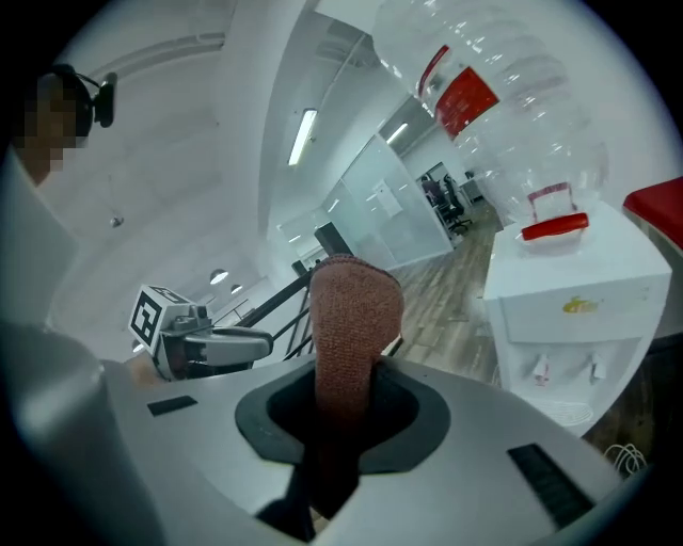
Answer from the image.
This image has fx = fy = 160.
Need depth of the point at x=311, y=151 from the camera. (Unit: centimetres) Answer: approx. 276.7 centimetres
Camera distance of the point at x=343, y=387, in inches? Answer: approx. 3.0 inches
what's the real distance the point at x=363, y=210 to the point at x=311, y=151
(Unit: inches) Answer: approx. 64.5 inches
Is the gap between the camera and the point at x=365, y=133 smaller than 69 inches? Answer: no
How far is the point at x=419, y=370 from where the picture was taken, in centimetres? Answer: approx. 7.4 centimetres
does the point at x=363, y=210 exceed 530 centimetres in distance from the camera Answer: no
